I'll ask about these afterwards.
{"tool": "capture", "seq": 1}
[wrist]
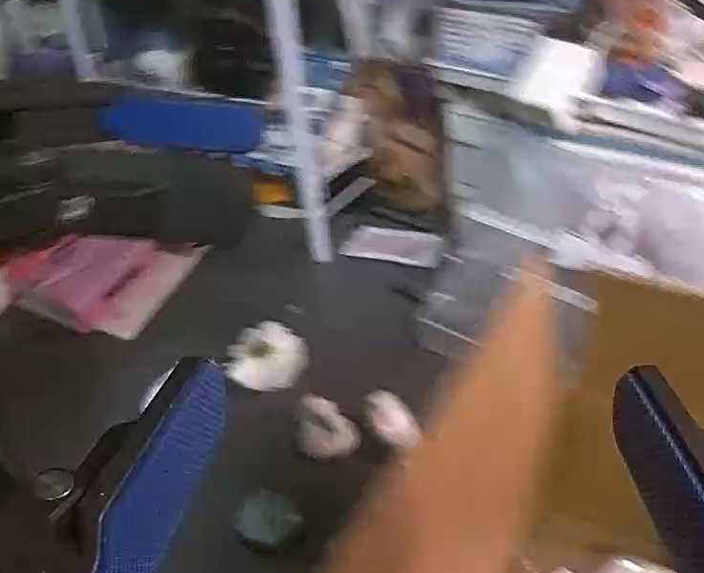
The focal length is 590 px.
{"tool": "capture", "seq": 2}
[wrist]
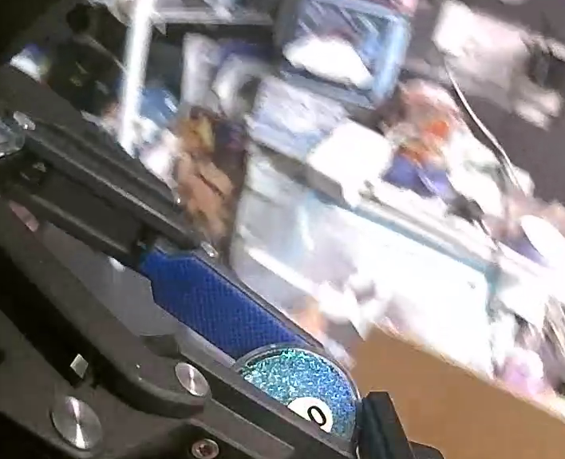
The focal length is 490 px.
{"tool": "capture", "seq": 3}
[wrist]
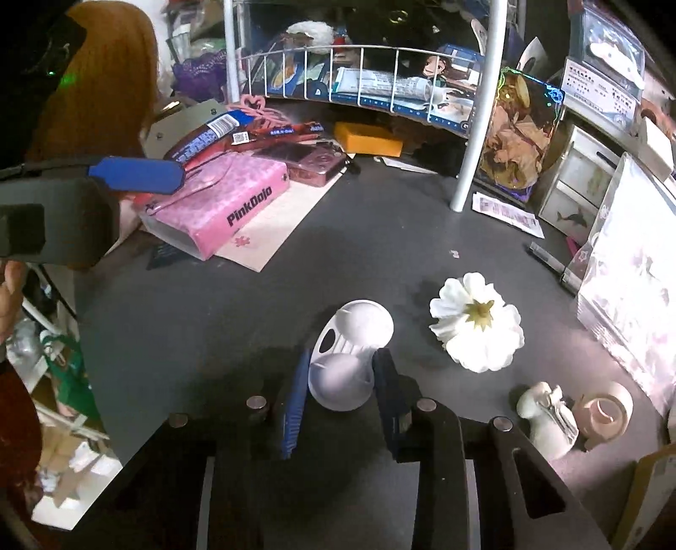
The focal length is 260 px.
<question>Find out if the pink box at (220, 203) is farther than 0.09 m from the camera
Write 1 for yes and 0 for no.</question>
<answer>1</answer>
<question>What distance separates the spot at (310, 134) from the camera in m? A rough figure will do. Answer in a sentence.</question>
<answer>In this image, the depth of the spot at (310, 134) is roughly 0.27 m.</answer>
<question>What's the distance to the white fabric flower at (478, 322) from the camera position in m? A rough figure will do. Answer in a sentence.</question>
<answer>From the viewpoint of this photo, the white fabric flower at (478, 322) is 0.12 m away.</answer>
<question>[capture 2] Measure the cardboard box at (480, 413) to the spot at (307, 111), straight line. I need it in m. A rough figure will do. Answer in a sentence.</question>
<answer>The distance from the cardboard box at (480, 413) to the spot at (307, 111) is 0.32 m.</answer>
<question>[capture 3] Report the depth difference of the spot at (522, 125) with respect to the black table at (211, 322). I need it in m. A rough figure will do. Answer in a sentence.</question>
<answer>Along the viewing axis, the spot at (522, 125) lies beyond the black table at (211, 322) by 0.04 m.</answer>
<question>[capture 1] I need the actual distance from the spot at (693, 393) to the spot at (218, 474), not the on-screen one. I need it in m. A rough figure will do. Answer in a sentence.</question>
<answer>The real-world distance between the spot at (693, 393) and the spot at (218, 474) is approximately 0.28 m.</answer>
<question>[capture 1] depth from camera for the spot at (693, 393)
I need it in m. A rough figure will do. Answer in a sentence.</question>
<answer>The estimated depth of the spot at (693, 393) from the camera is 0.20 m.</answer>
